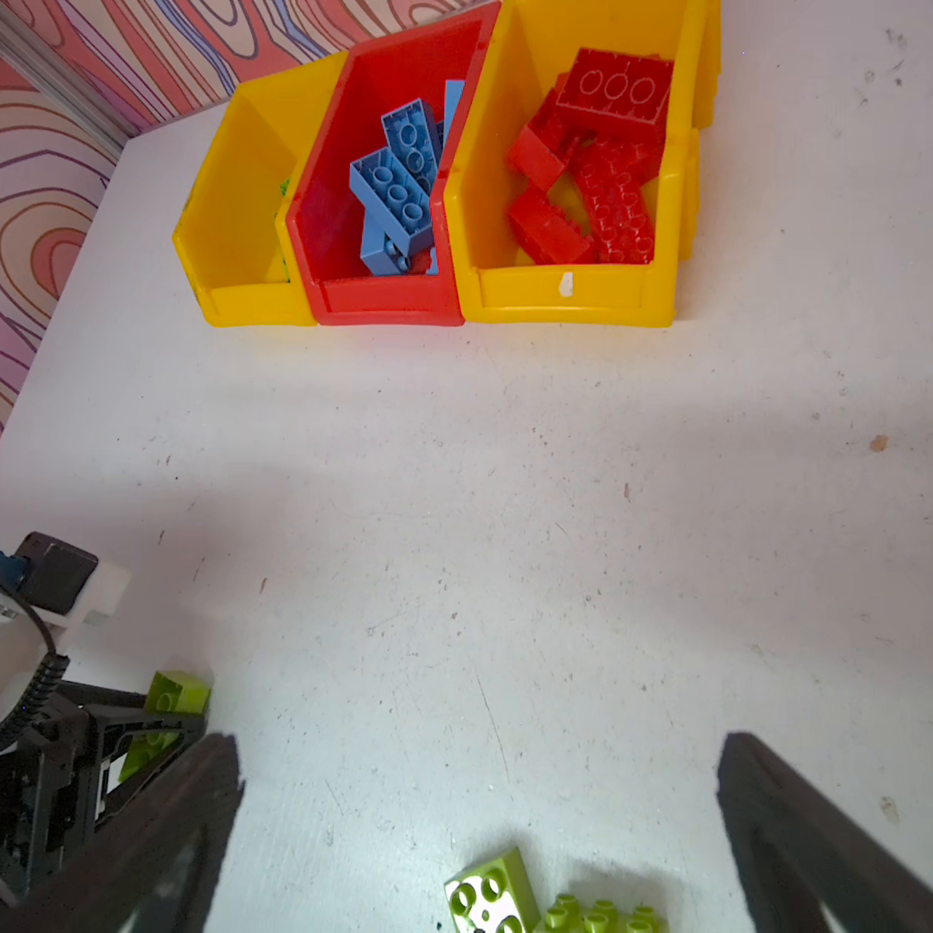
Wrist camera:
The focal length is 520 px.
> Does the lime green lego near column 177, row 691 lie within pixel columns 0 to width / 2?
Yes
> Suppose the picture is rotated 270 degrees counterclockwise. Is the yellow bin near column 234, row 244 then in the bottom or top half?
Top
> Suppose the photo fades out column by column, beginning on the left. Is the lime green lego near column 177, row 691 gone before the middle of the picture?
Yes
